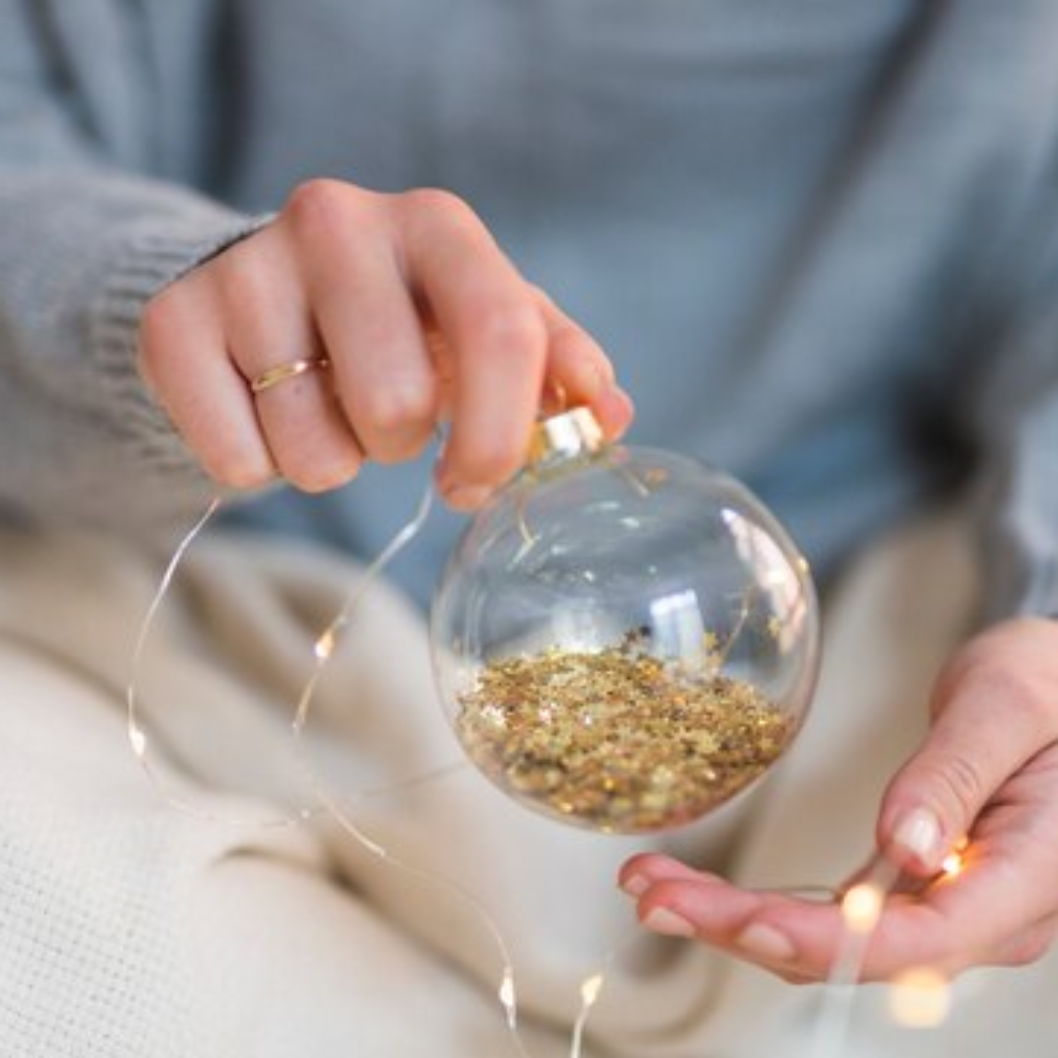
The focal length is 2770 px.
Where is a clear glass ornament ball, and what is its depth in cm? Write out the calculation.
Pixel: (622, 634)
Edge pixels: (546, 420), (693, 819)
Apparent size = sqrt((693 - 546)^2 + (819 - 420)^2) = 425 px
Physical size ≈ 8.7 cm
Distance = focal length * physical size / apparent size = 2770 * 8.7 / 425 = 56.7 cm
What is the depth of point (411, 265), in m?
0.58
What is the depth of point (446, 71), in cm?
80.1
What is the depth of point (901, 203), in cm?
81.0
